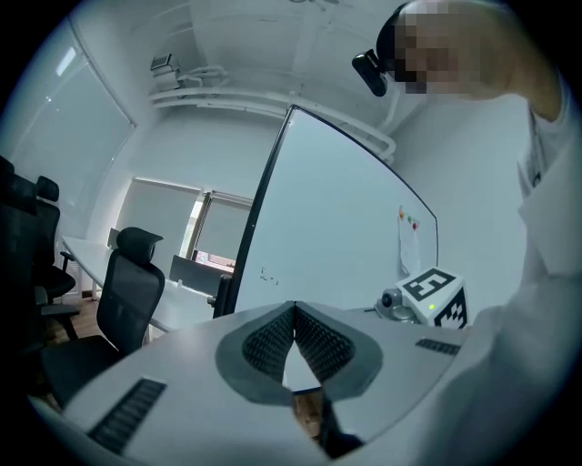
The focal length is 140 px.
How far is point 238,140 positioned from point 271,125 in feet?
1.510

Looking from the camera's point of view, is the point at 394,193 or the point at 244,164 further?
the point at 244,164

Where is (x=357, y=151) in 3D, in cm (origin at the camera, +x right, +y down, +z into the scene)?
(24.0, -29.8, 43.3)

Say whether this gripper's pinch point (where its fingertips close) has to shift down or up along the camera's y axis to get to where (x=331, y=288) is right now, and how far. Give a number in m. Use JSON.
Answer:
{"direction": "down", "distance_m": 0.087}

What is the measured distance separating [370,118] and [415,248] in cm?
208.3

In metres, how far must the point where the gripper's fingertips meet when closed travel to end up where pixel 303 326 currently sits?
0.026

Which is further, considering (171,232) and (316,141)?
(171,232)

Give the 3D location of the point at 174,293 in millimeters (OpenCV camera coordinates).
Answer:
(-897, 464, 799)

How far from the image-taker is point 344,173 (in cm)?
38.9

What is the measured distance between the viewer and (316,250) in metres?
0.323

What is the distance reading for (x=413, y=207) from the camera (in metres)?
0.546

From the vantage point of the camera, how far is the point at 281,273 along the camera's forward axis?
0.286 meters

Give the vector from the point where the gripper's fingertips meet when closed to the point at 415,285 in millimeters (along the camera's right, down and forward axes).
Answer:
(150, 15, 25)

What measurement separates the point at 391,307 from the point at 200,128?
2.247 m

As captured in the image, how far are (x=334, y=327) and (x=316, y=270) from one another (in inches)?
9.94

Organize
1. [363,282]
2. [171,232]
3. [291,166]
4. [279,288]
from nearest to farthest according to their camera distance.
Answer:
[279,288] < [291,166] < [363,282] < [171,232]

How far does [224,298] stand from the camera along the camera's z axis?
23.2 cm

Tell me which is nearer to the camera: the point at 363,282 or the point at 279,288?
the point at 279,288

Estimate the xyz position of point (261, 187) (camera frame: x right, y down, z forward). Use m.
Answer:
(-0.069, -0.102, 0.294)

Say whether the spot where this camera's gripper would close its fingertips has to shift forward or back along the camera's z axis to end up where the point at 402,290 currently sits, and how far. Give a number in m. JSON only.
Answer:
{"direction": "forward", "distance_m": 0.028}

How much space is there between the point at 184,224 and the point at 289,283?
1.501 meters

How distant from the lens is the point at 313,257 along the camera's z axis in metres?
0.317

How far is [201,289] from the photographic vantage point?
990 millimetres

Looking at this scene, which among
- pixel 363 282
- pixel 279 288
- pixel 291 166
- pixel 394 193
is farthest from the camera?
pixel 394 193

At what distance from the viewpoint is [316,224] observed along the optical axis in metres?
0.330

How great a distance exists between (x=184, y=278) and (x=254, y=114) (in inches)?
80.82

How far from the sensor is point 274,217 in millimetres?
297
